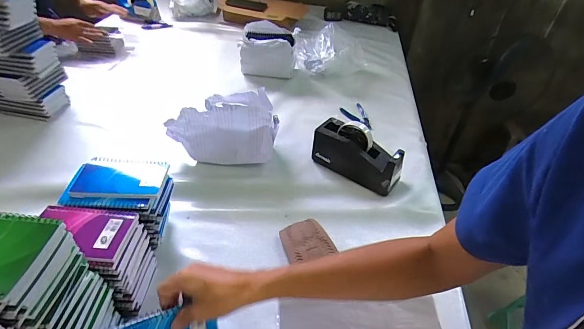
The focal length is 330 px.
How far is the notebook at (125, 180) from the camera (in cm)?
53.2
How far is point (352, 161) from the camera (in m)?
0.718
